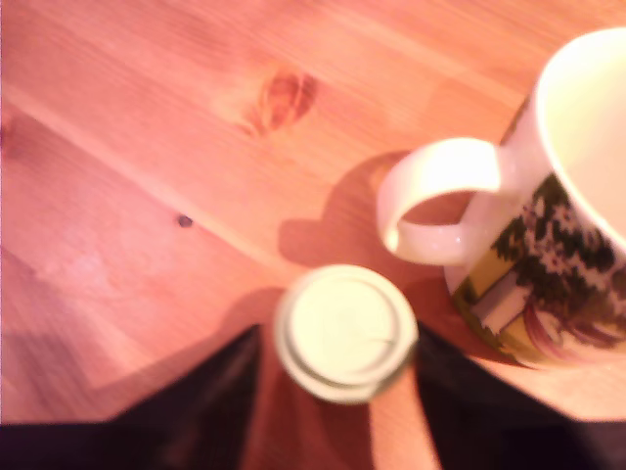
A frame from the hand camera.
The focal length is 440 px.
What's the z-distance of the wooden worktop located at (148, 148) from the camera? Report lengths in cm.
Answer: 18.4 cm
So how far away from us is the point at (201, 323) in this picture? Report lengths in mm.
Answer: 152 mm
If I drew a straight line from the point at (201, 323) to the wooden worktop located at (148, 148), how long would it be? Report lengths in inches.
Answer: 3.1 in
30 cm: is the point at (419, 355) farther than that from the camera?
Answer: No
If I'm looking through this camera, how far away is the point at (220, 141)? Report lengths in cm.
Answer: 18.9 cm
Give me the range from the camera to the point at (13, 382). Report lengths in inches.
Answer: 5.4 in
